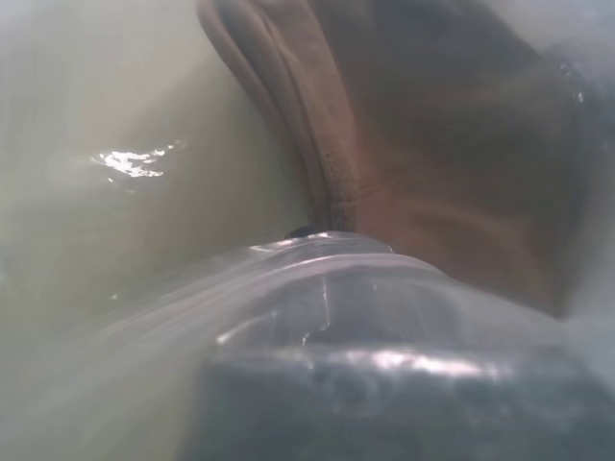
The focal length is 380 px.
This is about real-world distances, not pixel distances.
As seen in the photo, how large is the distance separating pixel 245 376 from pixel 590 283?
0.179 meters

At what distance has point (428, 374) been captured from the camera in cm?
13.8

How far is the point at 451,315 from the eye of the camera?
0.134 metres

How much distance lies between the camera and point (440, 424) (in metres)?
0.131

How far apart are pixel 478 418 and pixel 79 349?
13.2 centimetres

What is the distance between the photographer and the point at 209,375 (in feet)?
0.331

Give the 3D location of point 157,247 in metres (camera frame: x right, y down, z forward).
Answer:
(-0.052, 0.006, 0.134)

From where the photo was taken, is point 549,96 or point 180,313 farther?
point 549,96

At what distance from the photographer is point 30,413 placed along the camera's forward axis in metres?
0.108

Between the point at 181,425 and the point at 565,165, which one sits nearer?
the point at 181,425

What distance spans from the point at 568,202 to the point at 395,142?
0.096 metres

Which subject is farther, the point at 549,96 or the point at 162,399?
the point at 549,96

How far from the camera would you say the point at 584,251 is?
0.637ft

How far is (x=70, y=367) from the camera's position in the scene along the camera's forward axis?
11.6 centimetres

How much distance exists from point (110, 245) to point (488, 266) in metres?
0.157

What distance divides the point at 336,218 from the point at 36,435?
0.386 feet

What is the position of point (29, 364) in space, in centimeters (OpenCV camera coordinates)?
(-8.7, 4.3, 11.9)

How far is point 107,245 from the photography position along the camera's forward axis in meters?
0.131

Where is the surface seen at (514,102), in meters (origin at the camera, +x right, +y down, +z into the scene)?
(0.103, -0.062, 0.183)

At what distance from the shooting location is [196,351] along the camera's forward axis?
10.9 cm
